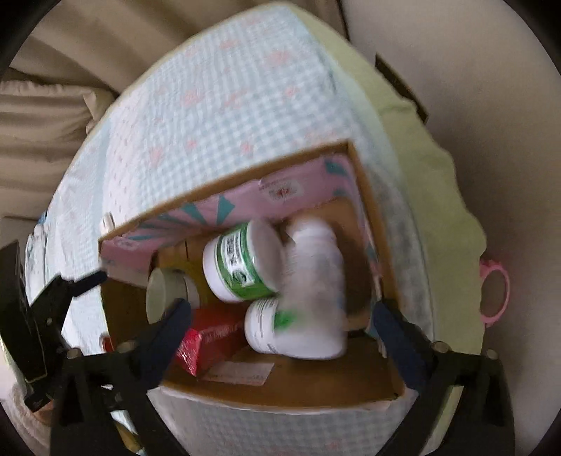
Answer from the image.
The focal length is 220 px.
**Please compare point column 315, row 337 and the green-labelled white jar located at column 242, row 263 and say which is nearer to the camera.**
point column 315, row 337

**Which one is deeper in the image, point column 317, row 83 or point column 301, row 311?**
point column 317, row 83

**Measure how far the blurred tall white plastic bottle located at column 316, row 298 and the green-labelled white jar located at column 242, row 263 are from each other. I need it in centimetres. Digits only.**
6.2

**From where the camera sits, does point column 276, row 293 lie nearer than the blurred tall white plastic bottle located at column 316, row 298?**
Nope.

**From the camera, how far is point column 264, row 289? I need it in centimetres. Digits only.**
17.0

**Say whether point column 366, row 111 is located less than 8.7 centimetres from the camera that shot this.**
Nope.

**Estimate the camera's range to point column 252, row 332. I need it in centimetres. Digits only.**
17.6

